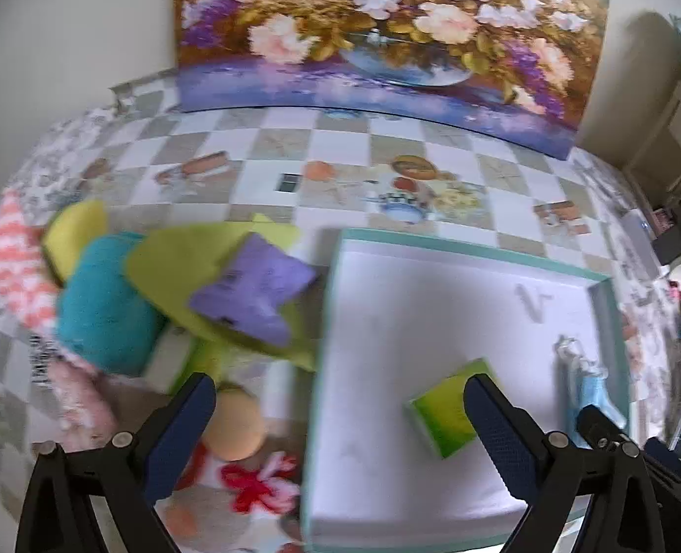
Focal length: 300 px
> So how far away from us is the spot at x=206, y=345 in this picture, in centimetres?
Approximately 16.2 cm.
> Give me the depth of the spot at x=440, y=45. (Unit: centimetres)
Around 27.7 cm.
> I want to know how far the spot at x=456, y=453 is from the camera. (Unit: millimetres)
Somewhere near 180 mm.
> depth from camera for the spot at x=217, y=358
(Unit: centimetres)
18.7 cm.
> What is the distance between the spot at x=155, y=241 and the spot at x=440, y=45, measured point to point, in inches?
About 14.7 in.
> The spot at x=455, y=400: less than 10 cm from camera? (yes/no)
No
